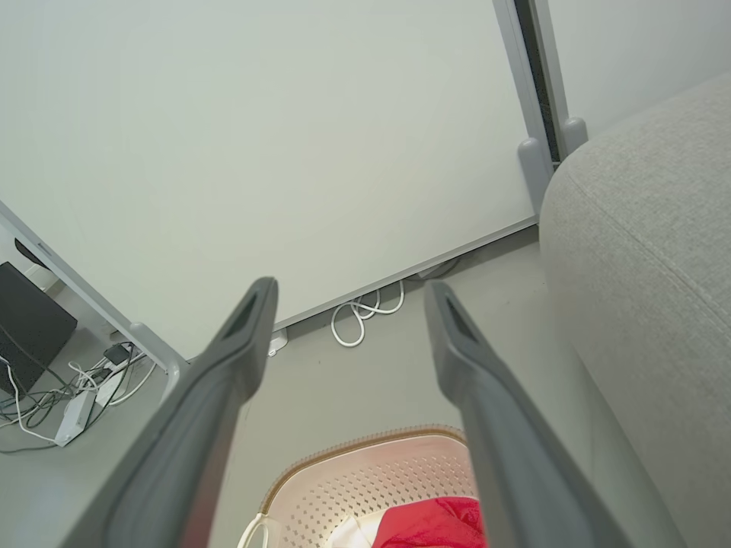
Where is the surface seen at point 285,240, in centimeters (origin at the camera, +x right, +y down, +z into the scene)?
(-16.8, -7.1, 77.6)

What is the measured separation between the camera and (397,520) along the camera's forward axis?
17.81 inches

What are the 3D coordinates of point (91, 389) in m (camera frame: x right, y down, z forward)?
(-0.946, 0.399, 1.234)

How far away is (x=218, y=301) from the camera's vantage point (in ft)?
2.836

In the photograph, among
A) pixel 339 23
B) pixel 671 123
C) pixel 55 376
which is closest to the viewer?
pixel 671 123

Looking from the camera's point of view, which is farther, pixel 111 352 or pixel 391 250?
pixel 111 352

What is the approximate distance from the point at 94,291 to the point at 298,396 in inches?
21.01

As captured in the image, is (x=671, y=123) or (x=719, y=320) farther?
(x=671, y=123)

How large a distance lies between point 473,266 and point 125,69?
2.535 ft

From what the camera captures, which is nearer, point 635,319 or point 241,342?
point 241,342

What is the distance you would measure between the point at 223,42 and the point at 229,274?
1.485 ft

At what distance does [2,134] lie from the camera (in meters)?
0.623

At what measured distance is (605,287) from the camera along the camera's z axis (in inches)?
12.20

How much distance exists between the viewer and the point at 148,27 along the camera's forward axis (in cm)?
54.7

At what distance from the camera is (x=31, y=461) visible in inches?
43.40

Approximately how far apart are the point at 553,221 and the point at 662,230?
0.136 metres

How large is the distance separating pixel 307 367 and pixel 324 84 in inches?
23.47

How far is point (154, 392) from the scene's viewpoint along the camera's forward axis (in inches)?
42.69

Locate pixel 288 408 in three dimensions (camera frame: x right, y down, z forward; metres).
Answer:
(-0.165, 0.288, 0.792)

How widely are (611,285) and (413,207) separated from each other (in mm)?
481

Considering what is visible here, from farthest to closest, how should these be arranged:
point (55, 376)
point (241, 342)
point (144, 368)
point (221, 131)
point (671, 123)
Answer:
point (55, 376), point (144, 368), point (221, 131), point (671, 123), point (241, 342)

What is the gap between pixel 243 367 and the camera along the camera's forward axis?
0.264ft

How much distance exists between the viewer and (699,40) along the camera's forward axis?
1.936 feet
